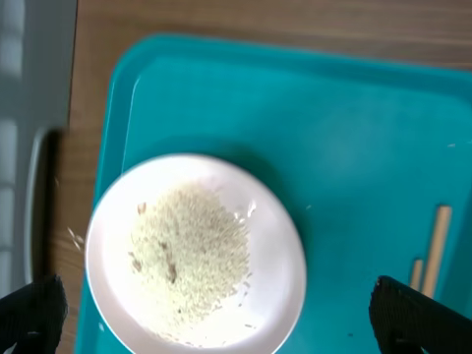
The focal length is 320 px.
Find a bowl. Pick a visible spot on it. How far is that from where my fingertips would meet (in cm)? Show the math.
Where the fingertips would meet: pixel (215, 292), depth ≈ 9.5 cm
Bowl: pixel (249, 327), depth ≈ 26.8 cm
Ahead = object depth - fingertip depth = 26.8 - 9.5 = 17.3 cm
Right of the fingertips ≈ 2.8 cm
Down from the fingertips ≈ 9.4 cm
Straight-line distance = sqrt(ahead^2 + right^2 + down^2) = sqrt(17.3^2 + 2.8^2 + 9.4^2) = 19.9 cm
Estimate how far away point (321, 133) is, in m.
0.247
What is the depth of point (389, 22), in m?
0.235
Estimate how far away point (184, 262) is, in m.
0.273
